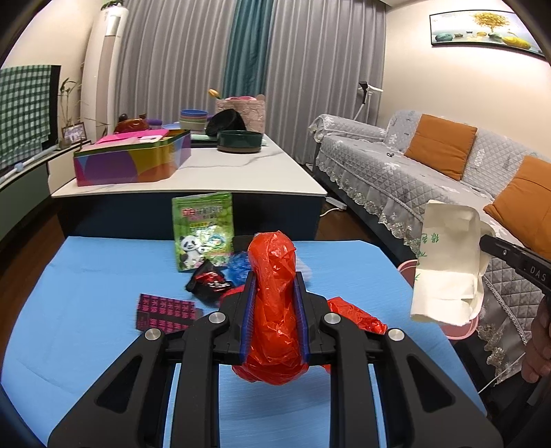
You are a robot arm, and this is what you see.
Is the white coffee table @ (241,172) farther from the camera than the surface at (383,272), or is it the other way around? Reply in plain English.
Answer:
Of the white coffee table @ (241,172) and the surface at (383,272), the one farther from the camera is the white coffee table @ (241,172).
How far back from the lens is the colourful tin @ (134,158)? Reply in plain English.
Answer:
From the viewpoint of this photo, the colourful tin @ (134,158) is 0.307m away.
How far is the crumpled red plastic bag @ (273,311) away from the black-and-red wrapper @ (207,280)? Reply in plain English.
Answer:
From the crumpled red plastic bag @ (273,311) to the black-and-red wrapper @ (207,280) it is 0.195m.
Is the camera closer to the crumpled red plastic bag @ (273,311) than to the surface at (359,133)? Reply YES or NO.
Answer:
YES
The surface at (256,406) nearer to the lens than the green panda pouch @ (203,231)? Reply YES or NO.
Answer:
YES
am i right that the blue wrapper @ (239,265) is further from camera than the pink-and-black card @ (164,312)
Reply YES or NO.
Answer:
YES
